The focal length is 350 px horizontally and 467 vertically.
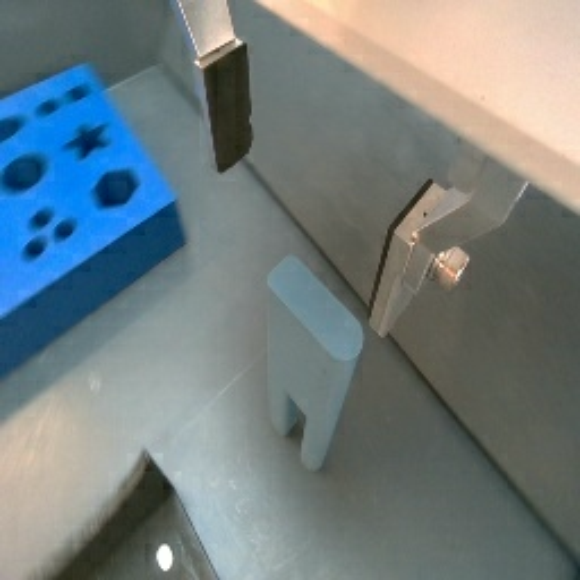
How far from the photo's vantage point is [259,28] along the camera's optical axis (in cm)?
41.2

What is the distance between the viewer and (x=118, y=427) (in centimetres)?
29.3

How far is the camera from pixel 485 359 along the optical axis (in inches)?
11.11

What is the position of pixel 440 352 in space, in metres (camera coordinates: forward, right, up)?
(0.302, 0.135, -0.040)

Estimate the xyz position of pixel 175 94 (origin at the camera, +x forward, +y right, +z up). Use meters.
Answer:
(0.494, -0.151, 0.207)

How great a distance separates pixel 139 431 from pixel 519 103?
302mm

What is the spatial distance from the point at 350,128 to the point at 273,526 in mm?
277

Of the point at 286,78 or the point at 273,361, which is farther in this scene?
the point at 286,78

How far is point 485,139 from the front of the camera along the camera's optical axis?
0.068 metres

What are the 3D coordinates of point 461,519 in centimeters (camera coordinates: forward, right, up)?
(26.8, 13.6, -13.2)

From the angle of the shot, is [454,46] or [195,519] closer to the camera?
[454,46]

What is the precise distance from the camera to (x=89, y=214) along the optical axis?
0.327 meters

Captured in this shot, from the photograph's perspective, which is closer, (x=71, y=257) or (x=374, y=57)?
(x=374, y=57)

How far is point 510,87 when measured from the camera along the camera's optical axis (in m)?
0.064

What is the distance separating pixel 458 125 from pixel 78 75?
18.99 inches

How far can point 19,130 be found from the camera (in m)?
0.392

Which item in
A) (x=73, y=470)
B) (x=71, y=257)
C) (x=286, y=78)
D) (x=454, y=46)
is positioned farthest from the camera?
(x=286, y=78)

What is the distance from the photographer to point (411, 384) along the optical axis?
0.314 metres

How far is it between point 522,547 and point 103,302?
386 millimetres

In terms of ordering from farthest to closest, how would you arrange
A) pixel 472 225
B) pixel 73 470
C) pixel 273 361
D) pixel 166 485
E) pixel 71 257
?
pixel 71 257
pixel 73 470
pixel 166 485
pixel 273 361
pixel 472 225

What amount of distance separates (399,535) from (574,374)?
15.2cm

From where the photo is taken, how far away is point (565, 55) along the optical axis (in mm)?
59

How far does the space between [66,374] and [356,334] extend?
273 millimetres
